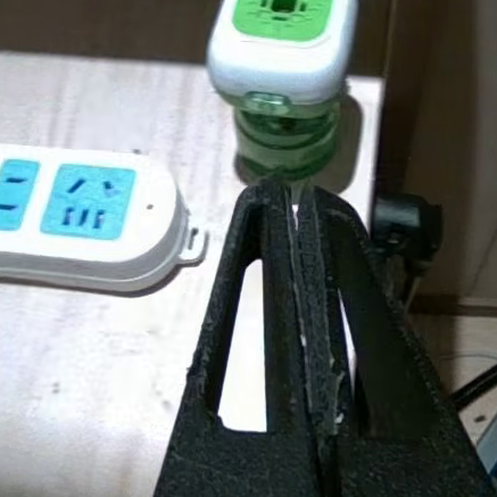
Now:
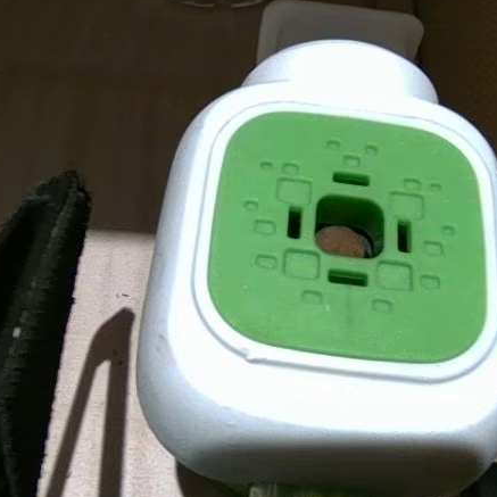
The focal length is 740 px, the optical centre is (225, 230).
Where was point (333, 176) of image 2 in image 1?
out of view
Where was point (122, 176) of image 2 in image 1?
hidden
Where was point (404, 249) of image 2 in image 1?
[302, 11]
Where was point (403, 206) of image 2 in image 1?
out of view
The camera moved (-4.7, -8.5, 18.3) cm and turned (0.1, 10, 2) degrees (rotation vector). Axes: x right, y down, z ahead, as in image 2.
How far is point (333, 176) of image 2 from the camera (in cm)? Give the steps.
In image 1: out of view, so can't triangulate
Depth ≈ 10.5 cm
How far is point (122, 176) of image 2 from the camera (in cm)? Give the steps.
In image 1: hidden, so can't triangulate
Depth ≈ 20.5 cm
